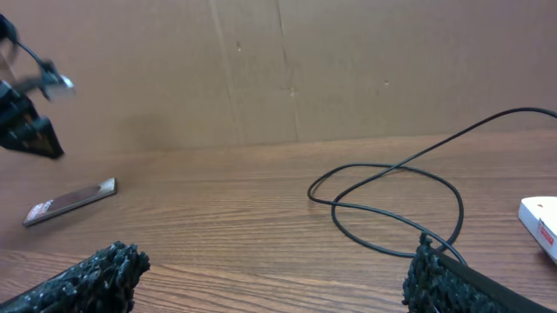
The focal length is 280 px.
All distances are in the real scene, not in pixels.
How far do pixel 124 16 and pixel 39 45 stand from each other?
0.303 m

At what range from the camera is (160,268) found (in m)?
0.364

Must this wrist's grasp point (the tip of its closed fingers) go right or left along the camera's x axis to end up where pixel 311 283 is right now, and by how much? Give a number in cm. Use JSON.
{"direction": "right", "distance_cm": 3.8}

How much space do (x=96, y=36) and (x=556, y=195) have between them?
0.928 metres

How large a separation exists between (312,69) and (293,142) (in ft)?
0.550

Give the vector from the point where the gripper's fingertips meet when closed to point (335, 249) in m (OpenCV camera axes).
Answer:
(0.071, 0.079, 0.244)

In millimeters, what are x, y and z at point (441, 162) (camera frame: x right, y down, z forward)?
(277, 12, 469)

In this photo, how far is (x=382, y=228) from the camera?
1.172 feet

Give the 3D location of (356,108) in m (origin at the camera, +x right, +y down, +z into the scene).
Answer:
(0.167, -0.098, 0.588)

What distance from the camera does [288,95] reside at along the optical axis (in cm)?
61.6

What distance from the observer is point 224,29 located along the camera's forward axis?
1.948ft

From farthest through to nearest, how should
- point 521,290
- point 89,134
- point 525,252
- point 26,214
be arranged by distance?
point 89,134, point 26,214, point 525,252, point 521,290

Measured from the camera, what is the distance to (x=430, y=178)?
0.432m

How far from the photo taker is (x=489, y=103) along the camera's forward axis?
0.517m

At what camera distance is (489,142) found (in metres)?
0.499

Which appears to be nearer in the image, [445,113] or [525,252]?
[525,252]

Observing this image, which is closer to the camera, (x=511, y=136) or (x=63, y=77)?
(x=63, y=77)

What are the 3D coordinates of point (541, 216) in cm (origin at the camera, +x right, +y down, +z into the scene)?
(27.5, 6.3, 29.0)

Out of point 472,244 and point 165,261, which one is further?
point 165,261

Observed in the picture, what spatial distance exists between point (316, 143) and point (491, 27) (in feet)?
1.205

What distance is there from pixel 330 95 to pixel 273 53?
0.480 ft

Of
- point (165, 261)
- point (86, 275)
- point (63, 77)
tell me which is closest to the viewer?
point (86, 275)

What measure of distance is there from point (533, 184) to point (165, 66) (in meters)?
0.720

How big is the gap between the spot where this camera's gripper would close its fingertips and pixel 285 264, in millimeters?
257

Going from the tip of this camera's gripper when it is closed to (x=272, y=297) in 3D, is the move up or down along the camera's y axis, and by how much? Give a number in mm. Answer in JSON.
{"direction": "down", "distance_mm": 115}

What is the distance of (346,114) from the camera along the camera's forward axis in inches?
23.58

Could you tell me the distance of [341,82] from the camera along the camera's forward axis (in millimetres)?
574
